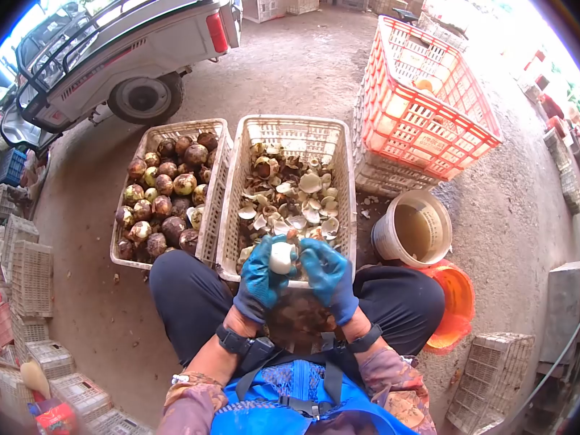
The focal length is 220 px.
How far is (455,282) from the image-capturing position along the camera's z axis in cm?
50.3

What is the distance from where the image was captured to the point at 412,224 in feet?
2.14

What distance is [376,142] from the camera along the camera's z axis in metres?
0.53

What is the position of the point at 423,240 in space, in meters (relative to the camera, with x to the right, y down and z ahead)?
(0.431, 0.064, 0.623)

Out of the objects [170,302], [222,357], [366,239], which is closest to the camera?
[222,357]

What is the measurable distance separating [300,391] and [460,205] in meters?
0.82

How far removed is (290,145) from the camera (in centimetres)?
72.6

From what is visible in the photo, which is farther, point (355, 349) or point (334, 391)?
point (355, 349)

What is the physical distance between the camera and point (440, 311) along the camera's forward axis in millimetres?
320

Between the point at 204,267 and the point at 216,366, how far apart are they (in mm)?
193

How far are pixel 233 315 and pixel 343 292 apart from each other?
0.582 feet

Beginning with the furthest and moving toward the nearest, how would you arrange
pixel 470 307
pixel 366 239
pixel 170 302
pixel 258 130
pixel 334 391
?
1. pixel 366 239
2. pixel 258 130
3. pixel 470 307
4. pixel 170 302
5. pixel 334 391

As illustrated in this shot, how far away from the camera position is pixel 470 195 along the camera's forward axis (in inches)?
25.62

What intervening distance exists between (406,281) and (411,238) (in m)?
0.30

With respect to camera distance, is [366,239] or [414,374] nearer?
[414,374]

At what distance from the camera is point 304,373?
28.7 centimetres

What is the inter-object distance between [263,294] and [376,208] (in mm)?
574

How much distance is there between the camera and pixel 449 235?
0.52 m

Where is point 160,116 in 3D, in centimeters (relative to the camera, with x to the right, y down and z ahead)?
(-61.1, -50.5, 86.1)

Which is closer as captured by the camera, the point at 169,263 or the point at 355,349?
the point at 355,349

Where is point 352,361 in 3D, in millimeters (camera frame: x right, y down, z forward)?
(110, 242, 310)

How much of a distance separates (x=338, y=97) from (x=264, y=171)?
0.54 meters

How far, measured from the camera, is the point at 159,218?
0.57 metres
